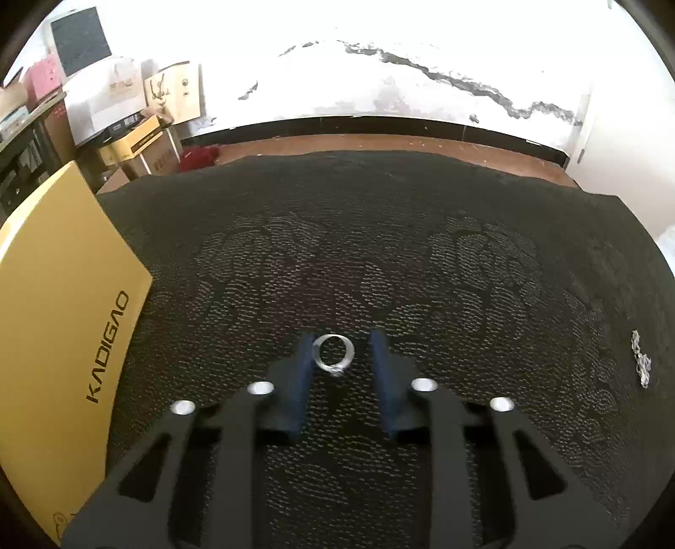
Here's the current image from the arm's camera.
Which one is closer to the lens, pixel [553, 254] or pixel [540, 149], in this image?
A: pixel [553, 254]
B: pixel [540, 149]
A
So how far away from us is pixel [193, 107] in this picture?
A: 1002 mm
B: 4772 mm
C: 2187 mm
A
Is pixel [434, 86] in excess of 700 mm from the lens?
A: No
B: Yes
B
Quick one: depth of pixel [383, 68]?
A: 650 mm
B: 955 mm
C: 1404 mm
B
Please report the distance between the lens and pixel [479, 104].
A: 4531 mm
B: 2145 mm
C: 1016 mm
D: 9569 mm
C
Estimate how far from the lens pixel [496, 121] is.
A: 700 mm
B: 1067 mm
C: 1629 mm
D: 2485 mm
B
